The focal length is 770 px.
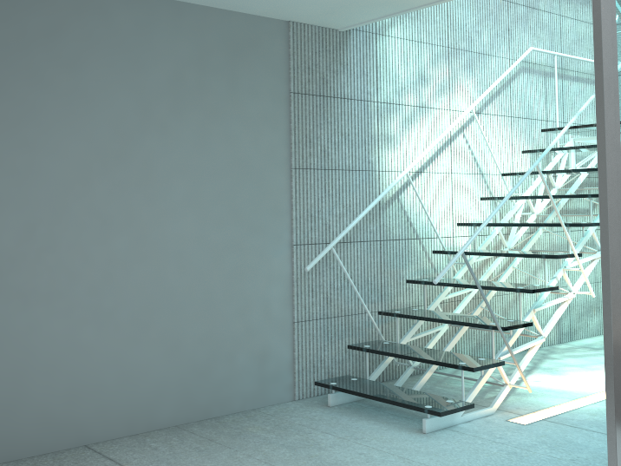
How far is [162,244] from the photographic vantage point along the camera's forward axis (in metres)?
3.57

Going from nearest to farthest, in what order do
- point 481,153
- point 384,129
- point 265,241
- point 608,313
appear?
point 608,313 → point 265,241 → point 384,129 → point 481,153

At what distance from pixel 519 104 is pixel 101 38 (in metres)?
3.13

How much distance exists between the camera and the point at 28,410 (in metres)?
3.18

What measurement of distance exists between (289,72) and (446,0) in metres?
0.90

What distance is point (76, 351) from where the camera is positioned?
331cm

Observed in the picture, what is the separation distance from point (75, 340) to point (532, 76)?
3.73 m

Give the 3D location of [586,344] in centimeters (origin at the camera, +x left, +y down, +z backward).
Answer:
(-199, 79, -567)

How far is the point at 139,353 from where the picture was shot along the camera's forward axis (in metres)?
3.50

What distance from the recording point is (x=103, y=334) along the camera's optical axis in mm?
3384

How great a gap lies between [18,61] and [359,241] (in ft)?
6.90

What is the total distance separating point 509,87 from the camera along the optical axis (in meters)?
5.29

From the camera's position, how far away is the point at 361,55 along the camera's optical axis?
172 inches

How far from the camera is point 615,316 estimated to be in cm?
230

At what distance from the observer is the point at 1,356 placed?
3099 millimetres

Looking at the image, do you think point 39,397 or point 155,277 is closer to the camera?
point 39,397

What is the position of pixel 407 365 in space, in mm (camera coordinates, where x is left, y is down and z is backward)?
(-538, 736, -4371)

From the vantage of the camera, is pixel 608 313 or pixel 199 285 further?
pixel 199 285

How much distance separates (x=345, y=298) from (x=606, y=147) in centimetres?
223

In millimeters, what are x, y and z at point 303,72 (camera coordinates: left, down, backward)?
(39, -863, -4086)

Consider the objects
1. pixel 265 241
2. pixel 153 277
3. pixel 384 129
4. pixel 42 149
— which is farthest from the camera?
pixel 384 129

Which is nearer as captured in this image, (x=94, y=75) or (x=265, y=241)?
(x=94, y=75)

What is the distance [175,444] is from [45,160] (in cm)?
133
